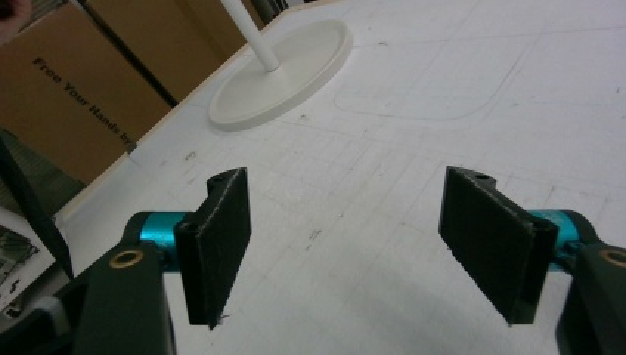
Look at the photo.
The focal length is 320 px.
Input: Tell me the distance from the viewpoint to the surface at (359, 298). Use centimeters.
Output: 16.4 cm
Input: Tell me how far into the scene the surface at (536, 308) sits, measured from the camera. Use centimeters.
Output: 6.8 cm
Input: In this image, is the surface at (256, 42) over 71 cm away from the camera?
Output: no
Input: If I'm looking through this camera, how far away is the surface at (3, 250)? Use centimeters.
Output: 165.7 cm
